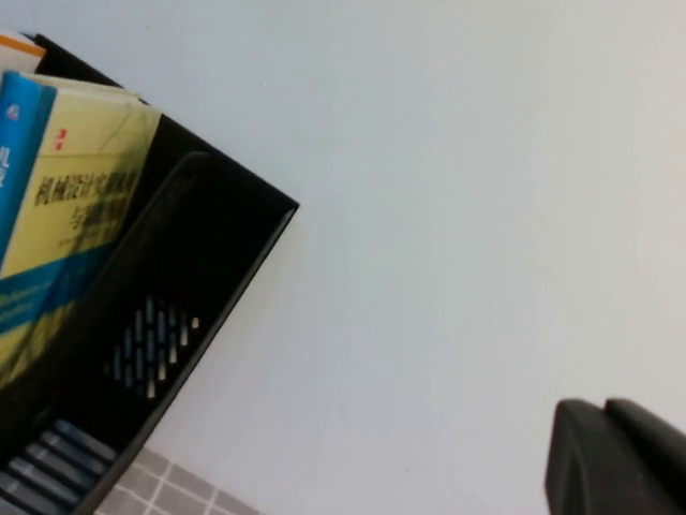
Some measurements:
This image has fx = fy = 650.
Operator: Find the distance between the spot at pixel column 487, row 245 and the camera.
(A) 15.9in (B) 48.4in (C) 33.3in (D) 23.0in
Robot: D
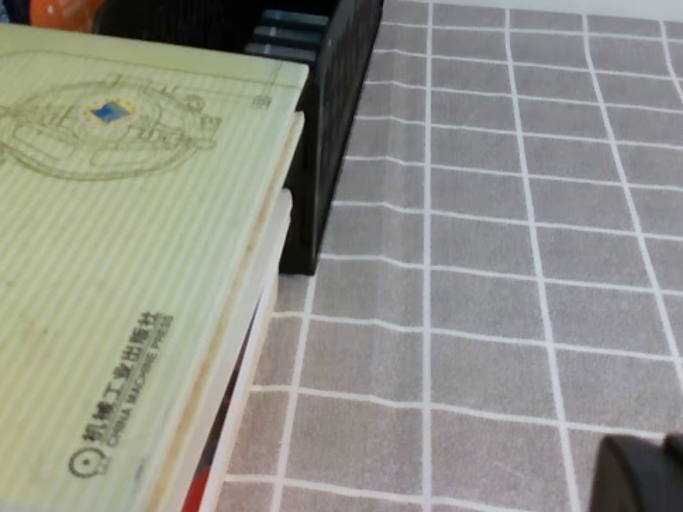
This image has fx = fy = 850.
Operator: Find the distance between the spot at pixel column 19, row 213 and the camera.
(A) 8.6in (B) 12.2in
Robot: A
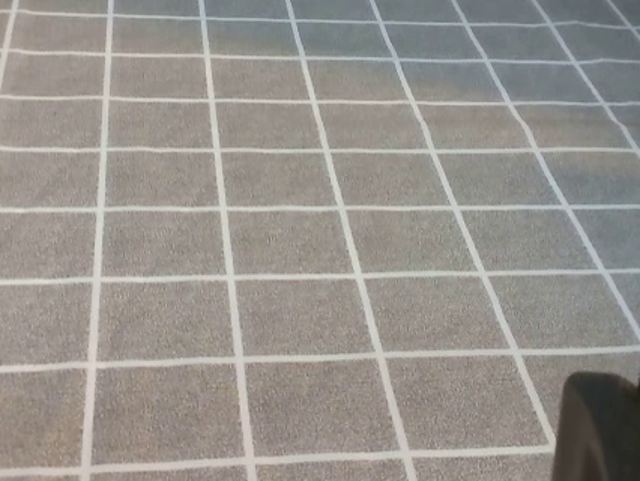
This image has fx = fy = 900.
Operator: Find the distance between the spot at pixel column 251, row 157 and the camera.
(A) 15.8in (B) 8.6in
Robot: A
